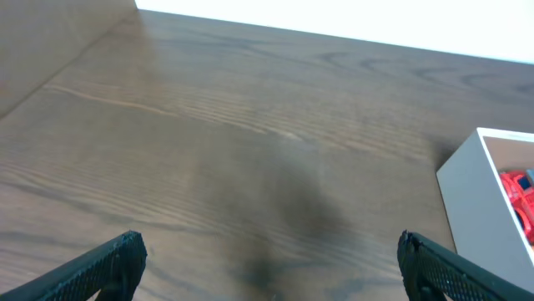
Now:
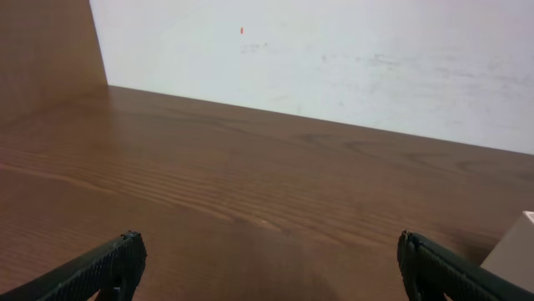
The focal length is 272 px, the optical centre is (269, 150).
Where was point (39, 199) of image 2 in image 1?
[126, 122]
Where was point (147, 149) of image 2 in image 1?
[191, 76]
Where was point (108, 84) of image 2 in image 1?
[137, 8]
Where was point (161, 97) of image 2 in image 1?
[189, 19]
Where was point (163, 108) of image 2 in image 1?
[194, 32]
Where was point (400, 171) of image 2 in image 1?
[405, 88]
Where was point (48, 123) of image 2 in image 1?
[104, 55]
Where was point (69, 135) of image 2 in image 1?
[125, 67]
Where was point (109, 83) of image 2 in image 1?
[138, 7]
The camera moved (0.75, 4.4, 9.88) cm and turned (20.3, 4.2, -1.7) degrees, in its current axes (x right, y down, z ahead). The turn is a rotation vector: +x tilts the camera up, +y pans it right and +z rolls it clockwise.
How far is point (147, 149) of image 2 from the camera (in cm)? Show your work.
Match in image 1: (191, 76)
Lens distortion: small
Corrected for the turn = (191, 76) rotated by (-20.3, -4.2, 1.7) degrees = (173, 171)
Shift in x = 173 − 147 = 26 px
Pixels from centre = 173 − 269 = -96 px
Depth = (focal length × move right − pixels from centre × move ahead) / shift = (272 × 0.75 − (-96) × 9.88) / 26 = (204 − (-948.48)) / 26 = 1152.48 / 26 = 44.3 cm
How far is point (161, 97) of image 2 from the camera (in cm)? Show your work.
Match in image 1: (189, 19)
Lens distortion: small
Corrected for the turn = (189, 19) rotated by (-20.3, -4.2, 1.7) degrees = (178, 120)
Shift in y = 120 − 97 = 23 px
Pixels from centre = 120 − 150 = -30 px
Depth = (focal length × move down − pixels from centre × move ahead) / shift = (272 × 4.4 − (-30) × 9.88) / 23 = (1196.8 − (-296.4)) / 23 = 1493.2 / 23 = 64.9 cm
